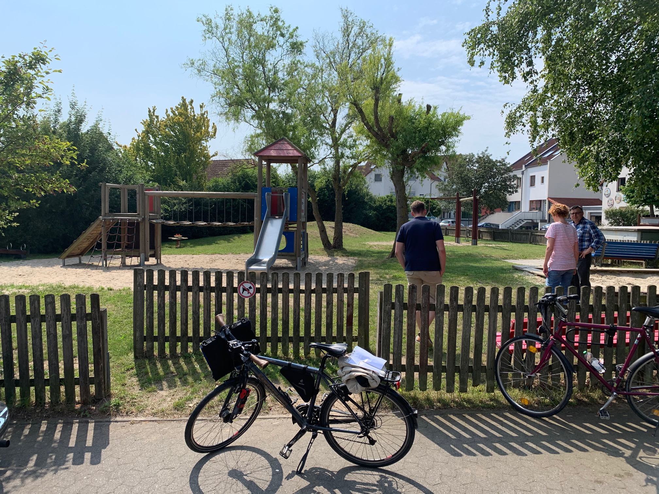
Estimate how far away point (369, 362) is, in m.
3.510
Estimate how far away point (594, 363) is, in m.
4.547
